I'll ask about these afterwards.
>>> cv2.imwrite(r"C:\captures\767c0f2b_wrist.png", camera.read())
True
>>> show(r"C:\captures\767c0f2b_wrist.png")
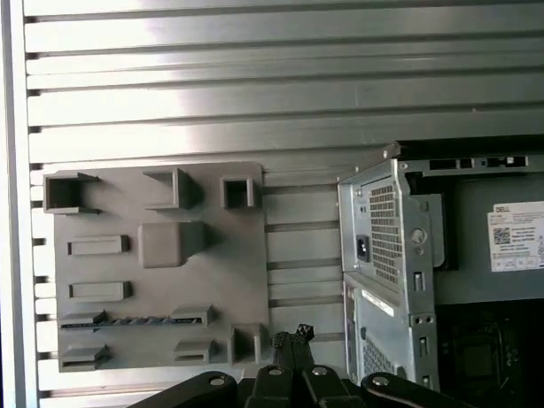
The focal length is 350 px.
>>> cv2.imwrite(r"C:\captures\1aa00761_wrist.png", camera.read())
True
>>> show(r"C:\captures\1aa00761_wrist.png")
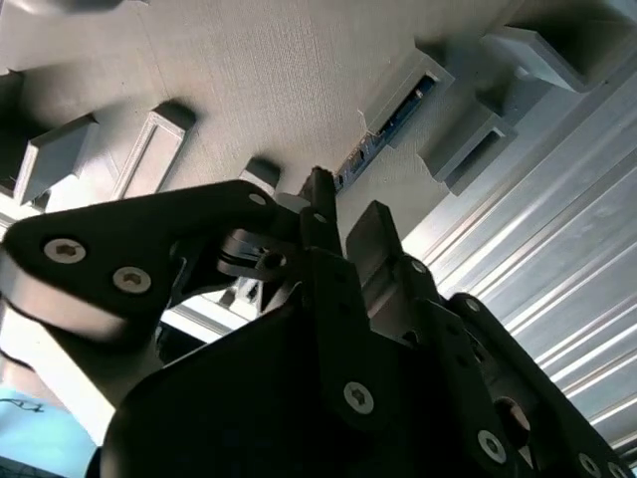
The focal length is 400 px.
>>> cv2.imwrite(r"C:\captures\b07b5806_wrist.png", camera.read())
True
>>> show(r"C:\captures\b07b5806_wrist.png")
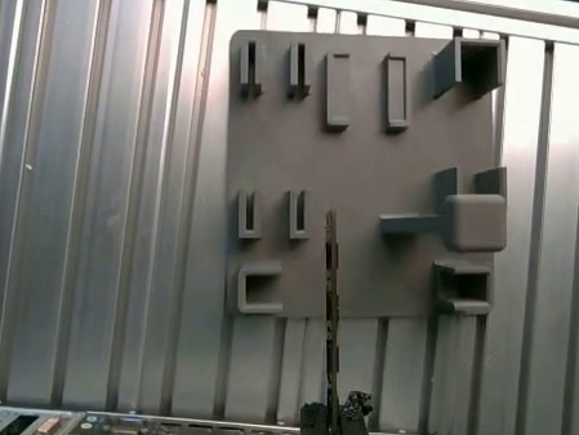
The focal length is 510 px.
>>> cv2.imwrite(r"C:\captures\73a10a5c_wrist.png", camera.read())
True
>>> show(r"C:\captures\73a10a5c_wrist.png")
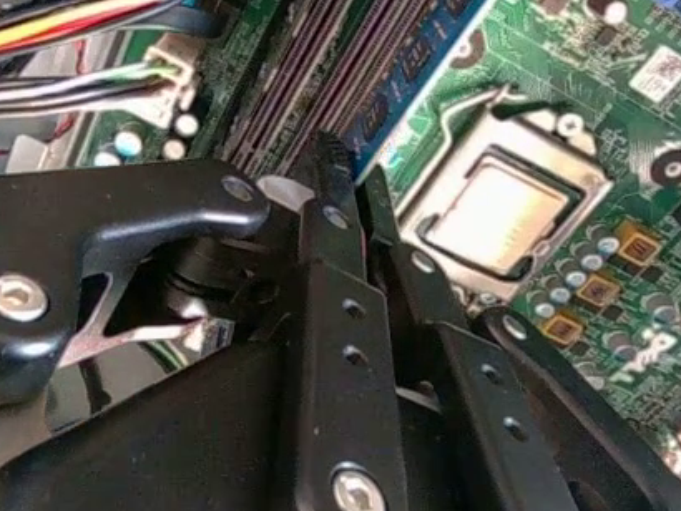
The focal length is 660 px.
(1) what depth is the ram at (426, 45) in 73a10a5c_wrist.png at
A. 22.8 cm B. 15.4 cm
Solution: B
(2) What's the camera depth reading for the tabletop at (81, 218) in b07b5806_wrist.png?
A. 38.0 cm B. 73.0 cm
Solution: A
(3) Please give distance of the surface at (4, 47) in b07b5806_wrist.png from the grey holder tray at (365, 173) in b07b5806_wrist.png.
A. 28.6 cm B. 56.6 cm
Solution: A
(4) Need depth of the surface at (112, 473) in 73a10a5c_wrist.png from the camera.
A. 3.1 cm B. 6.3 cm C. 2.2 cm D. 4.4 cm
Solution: B
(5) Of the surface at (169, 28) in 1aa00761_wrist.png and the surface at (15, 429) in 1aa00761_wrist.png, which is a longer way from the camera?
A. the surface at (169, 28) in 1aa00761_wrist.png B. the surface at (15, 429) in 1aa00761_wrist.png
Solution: B
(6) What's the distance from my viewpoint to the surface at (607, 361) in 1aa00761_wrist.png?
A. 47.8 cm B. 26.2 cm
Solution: B
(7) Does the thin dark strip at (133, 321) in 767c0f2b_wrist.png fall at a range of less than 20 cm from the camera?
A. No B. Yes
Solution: A
